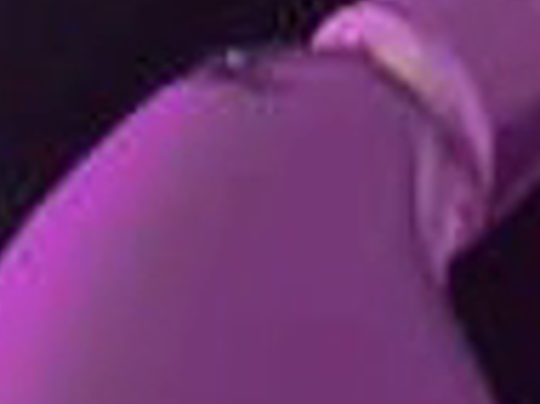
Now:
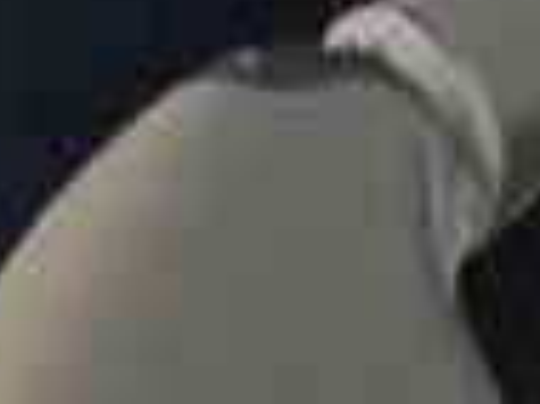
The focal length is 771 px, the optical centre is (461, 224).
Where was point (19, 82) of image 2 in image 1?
[26, 138]
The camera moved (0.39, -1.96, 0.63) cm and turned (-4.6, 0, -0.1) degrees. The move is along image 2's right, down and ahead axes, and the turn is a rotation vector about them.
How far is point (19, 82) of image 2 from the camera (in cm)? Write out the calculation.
In image 1: (26, 138)
Lens distortion: too large to triangulate
Depth by eye ≈ 100.8 cm
